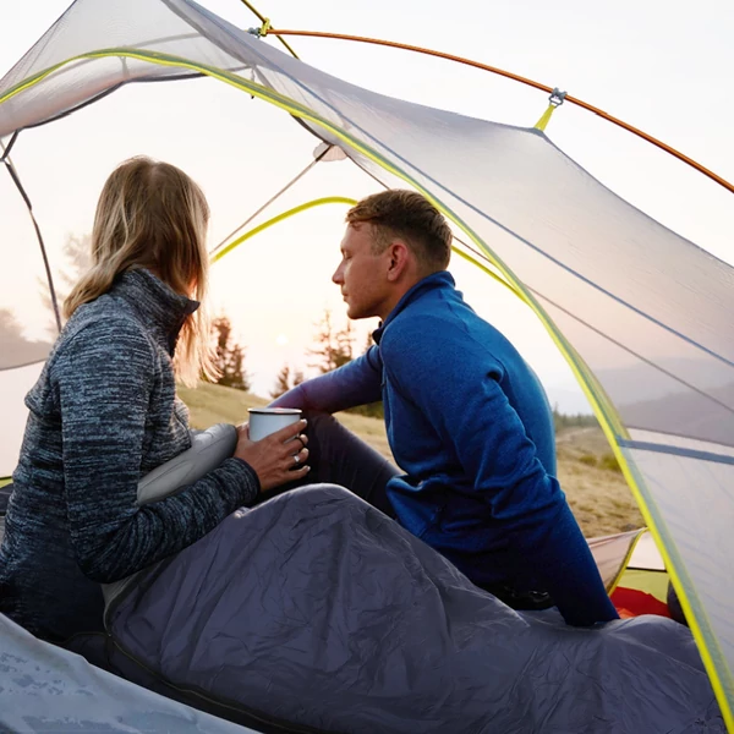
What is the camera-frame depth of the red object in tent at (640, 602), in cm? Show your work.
Opposite edges: (613, 603), (665, 603)
Physical size across the view ≈ 12.3 cm
Size in pixels = 665 − 613 = 52 px
Focal length ≈ 830 px
Depth = focal length × physical size / size in pixels = 830 × 12.3 / 52 = 196.3 cm
